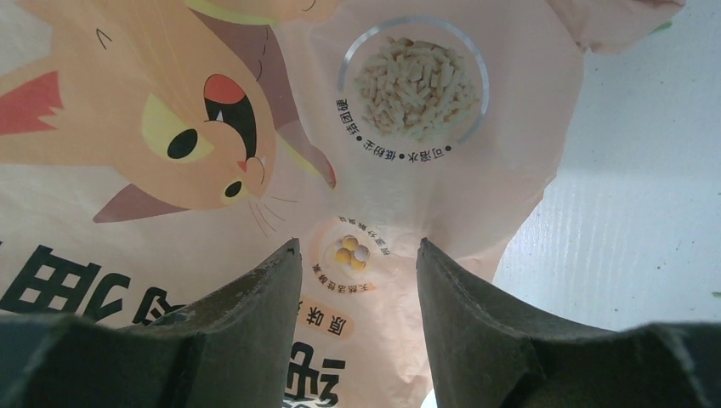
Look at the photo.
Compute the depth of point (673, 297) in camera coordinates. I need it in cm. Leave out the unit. 18
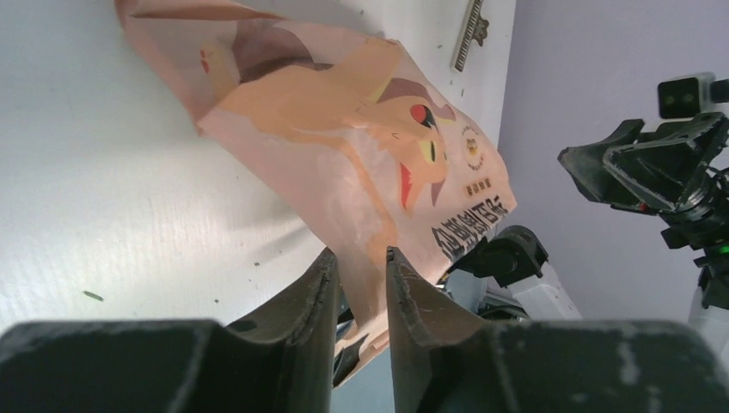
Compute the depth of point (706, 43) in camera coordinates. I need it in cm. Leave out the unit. 58
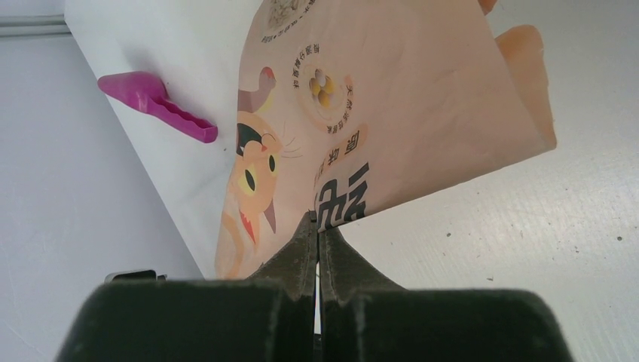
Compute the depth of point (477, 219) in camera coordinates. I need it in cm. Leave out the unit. 23
